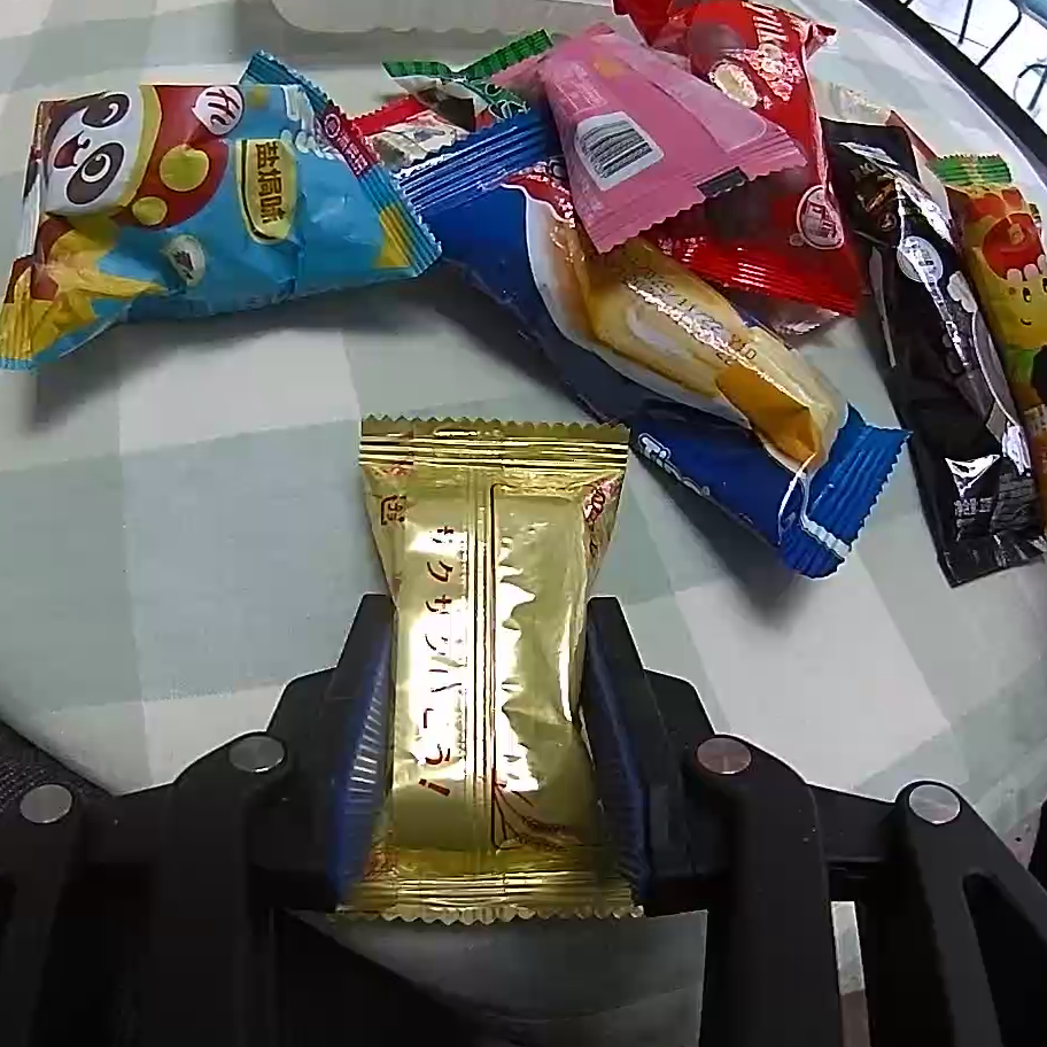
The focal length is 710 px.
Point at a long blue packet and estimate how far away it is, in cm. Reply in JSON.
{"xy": [646, 344], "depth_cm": 15.8}
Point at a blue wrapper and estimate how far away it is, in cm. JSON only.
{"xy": [168, 200], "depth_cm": 13.9}
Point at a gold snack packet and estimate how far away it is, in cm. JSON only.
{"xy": [487, 516], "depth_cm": 12.2}
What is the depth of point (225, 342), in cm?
16.8
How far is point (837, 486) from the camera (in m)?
0.154
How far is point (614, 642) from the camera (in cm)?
10.5
